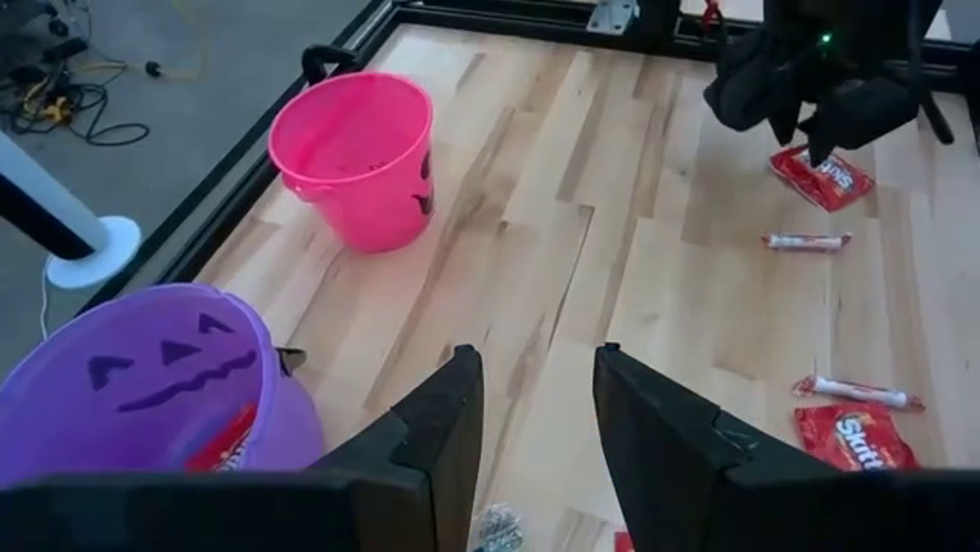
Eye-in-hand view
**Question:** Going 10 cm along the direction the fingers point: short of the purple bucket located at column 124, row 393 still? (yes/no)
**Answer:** yes

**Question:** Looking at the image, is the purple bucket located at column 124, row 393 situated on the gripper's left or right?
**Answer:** left

